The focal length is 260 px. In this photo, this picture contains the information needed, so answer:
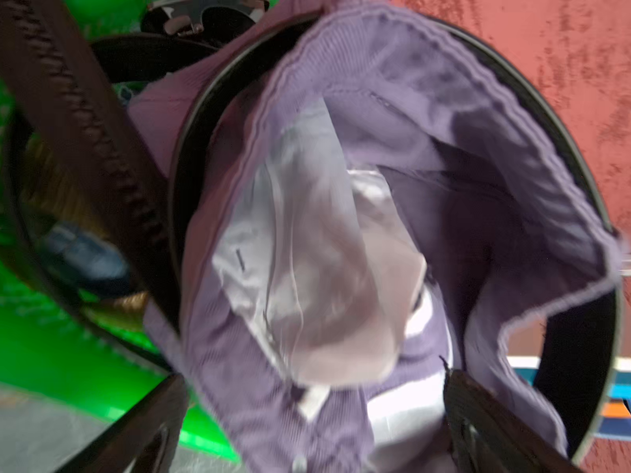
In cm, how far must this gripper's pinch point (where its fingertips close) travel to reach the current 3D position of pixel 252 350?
3.4

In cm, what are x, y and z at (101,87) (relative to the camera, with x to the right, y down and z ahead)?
(-8.4, -5.5, 10.3)

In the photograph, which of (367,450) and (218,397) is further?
(367,450)

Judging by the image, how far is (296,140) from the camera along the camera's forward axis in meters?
0.121

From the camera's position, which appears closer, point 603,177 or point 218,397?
point 218,397

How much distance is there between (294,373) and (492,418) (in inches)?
3.12

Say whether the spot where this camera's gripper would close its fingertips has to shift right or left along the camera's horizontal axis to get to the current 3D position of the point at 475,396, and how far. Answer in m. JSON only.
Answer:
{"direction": "right", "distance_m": 0.047}

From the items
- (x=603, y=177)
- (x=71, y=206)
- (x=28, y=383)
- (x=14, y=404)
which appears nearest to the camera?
(x=28, y=383)

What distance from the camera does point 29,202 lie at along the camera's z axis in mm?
118

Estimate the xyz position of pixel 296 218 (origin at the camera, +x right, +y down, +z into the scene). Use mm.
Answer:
(-9, -8, 122)

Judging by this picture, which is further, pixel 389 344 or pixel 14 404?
pixel 14 404

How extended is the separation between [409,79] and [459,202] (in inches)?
4.08

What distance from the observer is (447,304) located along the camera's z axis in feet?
0.547

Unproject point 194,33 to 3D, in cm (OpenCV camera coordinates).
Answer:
(-6.1, -9.6, 13.3)

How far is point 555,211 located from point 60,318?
20.5 cm

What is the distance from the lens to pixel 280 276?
12.6 centimetres

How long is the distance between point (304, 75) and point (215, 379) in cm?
10.7

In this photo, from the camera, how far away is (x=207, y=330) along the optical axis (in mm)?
101

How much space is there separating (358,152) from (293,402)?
12.8 cm

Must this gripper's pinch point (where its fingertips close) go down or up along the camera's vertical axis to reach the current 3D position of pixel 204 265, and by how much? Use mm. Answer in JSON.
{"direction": "up", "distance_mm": 41}

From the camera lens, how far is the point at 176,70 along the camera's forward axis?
0.452 ft

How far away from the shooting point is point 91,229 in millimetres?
129

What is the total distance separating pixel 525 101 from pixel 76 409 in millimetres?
186

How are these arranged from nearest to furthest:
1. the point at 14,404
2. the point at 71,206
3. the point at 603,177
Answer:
the point at 71,206
the point at 14,404
the point at 603,177

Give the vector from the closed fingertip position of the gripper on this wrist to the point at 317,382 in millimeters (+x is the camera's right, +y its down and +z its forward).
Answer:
(0, 12, 25)

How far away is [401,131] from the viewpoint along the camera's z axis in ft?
0.506

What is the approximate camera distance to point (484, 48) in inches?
3.22
